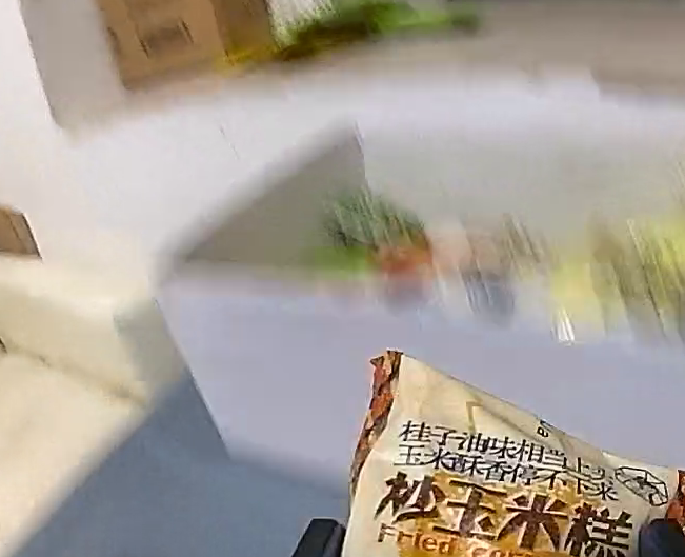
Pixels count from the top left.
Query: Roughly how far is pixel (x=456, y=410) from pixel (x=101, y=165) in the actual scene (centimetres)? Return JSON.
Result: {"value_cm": 84.5}
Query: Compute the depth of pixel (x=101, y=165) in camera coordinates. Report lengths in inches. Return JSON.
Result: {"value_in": 33.6}
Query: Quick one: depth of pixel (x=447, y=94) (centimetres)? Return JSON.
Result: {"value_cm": 49.6}
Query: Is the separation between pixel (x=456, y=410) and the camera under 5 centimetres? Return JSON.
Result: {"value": false}
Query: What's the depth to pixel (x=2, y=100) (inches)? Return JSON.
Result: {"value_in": 37.4}
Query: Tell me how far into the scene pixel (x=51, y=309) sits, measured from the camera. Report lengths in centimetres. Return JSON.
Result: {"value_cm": 99.3}
